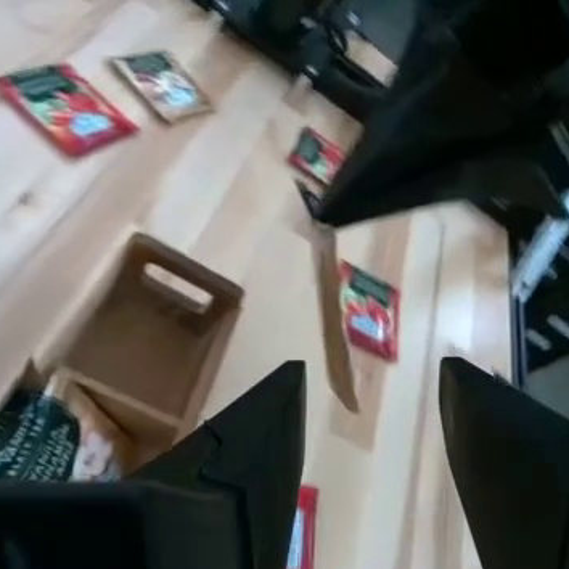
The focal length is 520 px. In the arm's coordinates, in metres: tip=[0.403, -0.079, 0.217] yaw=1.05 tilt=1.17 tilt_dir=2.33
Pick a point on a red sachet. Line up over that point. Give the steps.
Red sachet: at (45, 90)
Where the gripper would land: below the picture
Gap right in the picture ≈ -0.131 m
Gap up in the picture ≈ 0.294 m
Picture right, in the arm's axes = (cos(yaw), sin(yaw)) = (cos(1.05), sin(1.05)) = (0.498, 0.867)
Picture up, in the arm's axes = (-sin(yaw), cos(yaw)) = (-0.867, 0.498)
Move = gap right × picture right + gap up × picture up = -0.131 × (0.498, 0.867) + 0.294 × (-0.867, 0.498) = (-0.320, 0.033) m
Goal = tip + move = (0.403, -0.079) + (-0.320, 0.033) = (0.083, -0.046) m
Length of the move = √((-0.320)² + 0.033²) = 0.322 m
Lined up already (within 0.02 m)? 0.322 ≥ 0.02, so no
